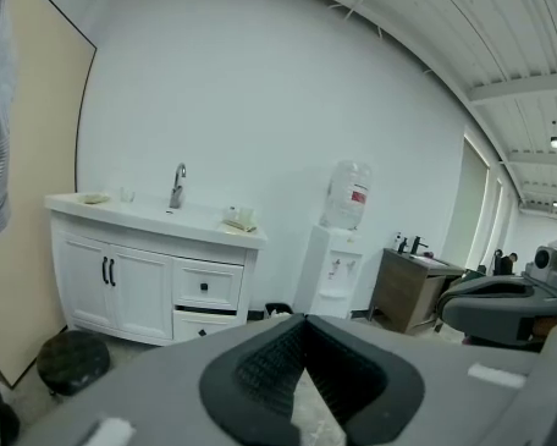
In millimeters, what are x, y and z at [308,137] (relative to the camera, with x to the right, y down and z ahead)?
(194, -587, 1180)

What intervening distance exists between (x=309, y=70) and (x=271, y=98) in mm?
381

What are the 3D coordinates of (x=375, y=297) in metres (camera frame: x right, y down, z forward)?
(0.921, 0.724, 1.535)

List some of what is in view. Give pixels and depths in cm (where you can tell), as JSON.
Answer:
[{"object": "faucet", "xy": [176, 187], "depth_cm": 98.5}, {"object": "water dispenser", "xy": [334, 266]}, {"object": "white sink cabinet", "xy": [145, 285], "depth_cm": 68.6}, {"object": "round black stool", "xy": [73, 359]}]

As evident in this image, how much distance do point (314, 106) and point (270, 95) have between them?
0.312 metres

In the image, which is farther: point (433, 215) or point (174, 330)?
point (433, 215)

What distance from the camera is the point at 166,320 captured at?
0.730 metres

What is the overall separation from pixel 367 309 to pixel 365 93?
199.8 centimetres

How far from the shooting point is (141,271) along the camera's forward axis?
673 mm

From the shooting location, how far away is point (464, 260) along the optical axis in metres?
2.306

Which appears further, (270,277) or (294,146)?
(270,277)

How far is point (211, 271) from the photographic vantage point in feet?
2.416

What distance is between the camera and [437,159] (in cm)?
150.3

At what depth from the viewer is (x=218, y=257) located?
0.741 metres

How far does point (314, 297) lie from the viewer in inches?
42.92

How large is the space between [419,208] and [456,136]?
121.1cm

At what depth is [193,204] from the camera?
43.45 inches

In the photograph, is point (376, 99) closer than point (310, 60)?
No
